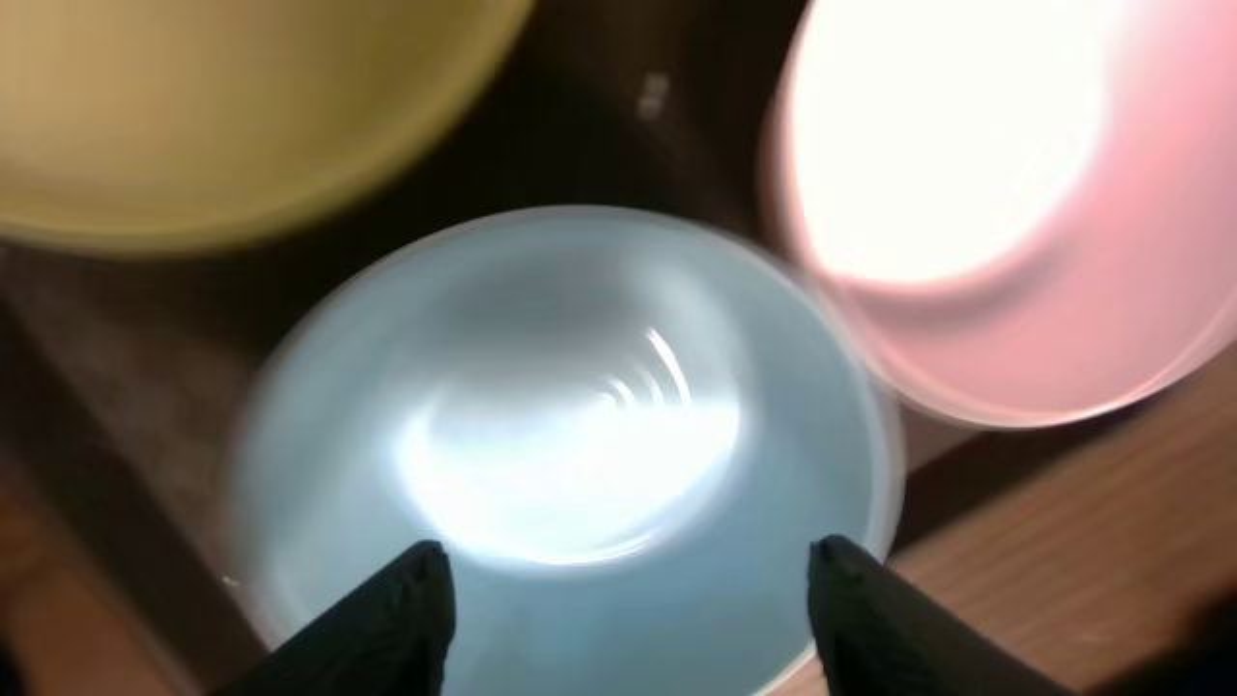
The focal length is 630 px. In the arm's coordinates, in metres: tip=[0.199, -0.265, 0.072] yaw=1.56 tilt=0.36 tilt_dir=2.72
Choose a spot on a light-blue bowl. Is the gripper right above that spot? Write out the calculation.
Light-blue bowl: pixel (573, 399)
Going straight down, the gripper lands at: (581, 450)
Offset right in the image ≈ -0.002 m
Offset up in the image ≈ 0.013 m
Image right, in the arm's axes = (cos(yaw), sin(yaw)) = (cos(1.56), sin(1.56)) = (0.011, 1.000)
Image up, in the arm's axes = (-sin(yaw), cos(yaw)) = (-1.000, 0.011)
Move = offset right × image right + offset up × image up = -0.002 × (0.011, 1.000) + 0.013 × (-1.000, 0.011) = (-0.013, -0.002) m
New position = tip + move = (0.199, -0.265) + (-0.013, -0.002) = (0.186, -0.267) m
Length of the move = √((-0.013)² + (-0.002)²) = 0.013 m
Lined up (within 0.02 m)? 0.013 < 0.02, so yes
